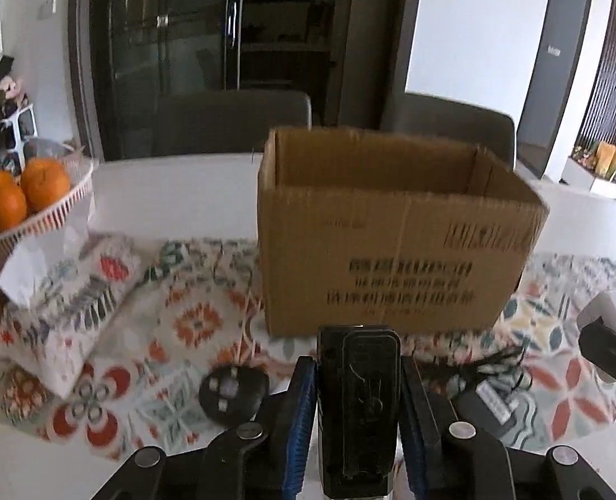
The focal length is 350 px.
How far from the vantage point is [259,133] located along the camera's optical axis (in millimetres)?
701

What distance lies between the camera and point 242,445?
6.9 centimetres

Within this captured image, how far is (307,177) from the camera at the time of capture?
0.37 metres

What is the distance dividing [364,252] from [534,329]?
24.0cm

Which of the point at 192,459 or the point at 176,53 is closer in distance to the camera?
the point at 192,459

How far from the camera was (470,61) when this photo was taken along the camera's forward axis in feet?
4.02

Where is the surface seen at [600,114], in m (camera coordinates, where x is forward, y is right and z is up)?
(1.883, 2.286, 1.190)

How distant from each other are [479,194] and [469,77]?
4.179ft

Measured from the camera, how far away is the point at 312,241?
0.813ft

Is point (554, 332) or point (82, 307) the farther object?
point (554, 332)

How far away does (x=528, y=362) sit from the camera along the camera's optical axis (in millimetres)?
287

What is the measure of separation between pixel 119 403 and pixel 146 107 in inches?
64.43

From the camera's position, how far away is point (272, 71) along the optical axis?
2.99m

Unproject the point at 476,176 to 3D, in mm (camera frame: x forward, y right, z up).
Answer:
(351, 187, 86)

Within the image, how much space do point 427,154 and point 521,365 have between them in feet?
0.81

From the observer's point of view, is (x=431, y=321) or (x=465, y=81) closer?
(x=431, y=321)

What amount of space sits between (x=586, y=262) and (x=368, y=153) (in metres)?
0.42

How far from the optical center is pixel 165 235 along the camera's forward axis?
45.0cm

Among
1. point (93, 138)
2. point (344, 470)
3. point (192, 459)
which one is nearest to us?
point (192, 459)

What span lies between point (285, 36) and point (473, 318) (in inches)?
136.27

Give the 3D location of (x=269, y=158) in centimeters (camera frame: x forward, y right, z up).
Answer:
(29.4, -3.5, 8.0)

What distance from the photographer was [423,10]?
1.11 m

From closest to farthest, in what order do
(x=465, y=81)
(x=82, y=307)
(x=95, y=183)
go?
1. (x=82, y=307)
2. (x=95, y=183)
3. (x=465, y=81)
